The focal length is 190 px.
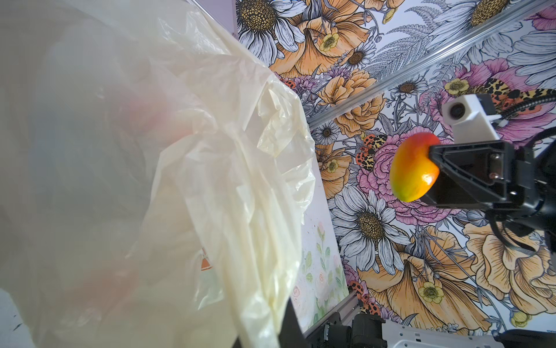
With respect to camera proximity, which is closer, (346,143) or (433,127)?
(433,127)

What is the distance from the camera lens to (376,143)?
0.841 meters

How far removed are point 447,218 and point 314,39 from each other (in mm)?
712

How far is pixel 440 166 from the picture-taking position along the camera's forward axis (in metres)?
0.220

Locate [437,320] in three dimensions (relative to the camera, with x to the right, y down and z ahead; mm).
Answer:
(533, 456, 623)

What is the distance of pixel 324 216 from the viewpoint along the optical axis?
76.9 centimetres

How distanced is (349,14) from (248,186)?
71.4cm

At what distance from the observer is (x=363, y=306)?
754mm

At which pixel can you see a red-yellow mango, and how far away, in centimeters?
(413,167), 23.0 centimeters

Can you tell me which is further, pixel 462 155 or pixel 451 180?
pixel 451 180

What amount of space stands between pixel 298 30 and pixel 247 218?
2.231 feet

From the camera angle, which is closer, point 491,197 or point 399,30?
point 491,197

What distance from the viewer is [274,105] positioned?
0.141 meters

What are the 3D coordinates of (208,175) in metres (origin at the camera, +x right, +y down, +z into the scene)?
(-0.024, 0.003, 0.074)

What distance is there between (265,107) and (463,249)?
0.832 metres

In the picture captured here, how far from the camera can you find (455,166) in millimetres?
216

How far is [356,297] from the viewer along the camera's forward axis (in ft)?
2.521

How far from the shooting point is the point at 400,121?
0.800 m
